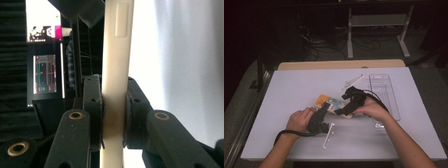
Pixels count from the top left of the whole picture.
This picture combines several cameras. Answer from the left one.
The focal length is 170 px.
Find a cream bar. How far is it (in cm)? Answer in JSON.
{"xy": [117, 43], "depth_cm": 8.2}
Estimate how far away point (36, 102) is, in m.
1.363
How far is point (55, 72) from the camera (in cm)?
160.5
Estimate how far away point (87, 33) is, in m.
1.841
